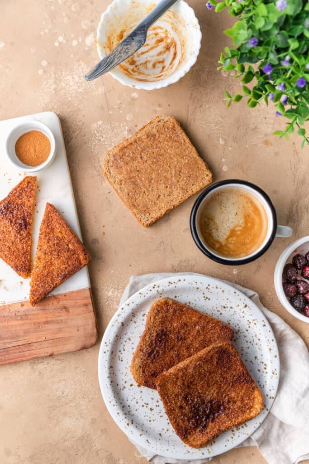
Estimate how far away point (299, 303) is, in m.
0.845
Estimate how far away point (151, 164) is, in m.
0.858
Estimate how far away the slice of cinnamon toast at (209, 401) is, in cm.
83.4
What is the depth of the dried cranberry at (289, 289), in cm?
84.9
